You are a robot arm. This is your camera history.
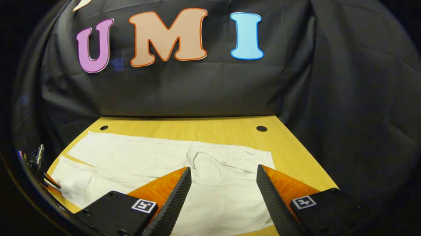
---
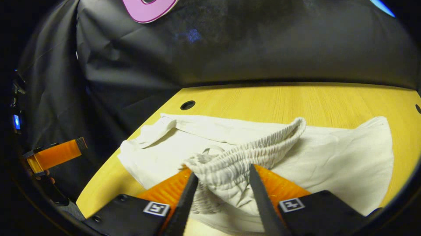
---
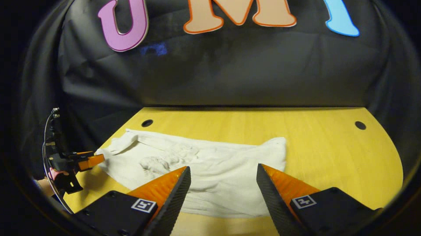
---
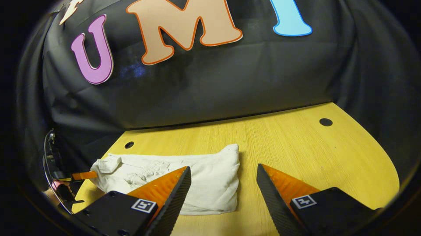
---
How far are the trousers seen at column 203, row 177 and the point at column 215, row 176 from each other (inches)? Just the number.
1.4
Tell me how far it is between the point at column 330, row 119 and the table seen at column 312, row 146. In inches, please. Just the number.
7.8
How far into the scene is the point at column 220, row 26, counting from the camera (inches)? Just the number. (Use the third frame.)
13.0
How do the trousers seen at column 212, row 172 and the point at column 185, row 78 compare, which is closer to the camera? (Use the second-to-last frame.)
trousers seen at column 212, row 172
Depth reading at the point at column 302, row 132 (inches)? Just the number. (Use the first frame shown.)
31.6
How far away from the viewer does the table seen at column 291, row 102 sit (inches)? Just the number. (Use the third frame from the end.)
12.2
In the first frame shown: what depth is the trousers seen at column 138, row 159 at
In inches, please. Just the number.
17.7
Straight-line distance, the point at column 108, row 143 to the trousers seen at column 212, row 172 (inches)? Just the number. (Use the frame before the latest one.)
18.9
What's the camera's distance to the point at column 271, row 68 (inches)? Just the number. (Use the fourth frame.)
16.3
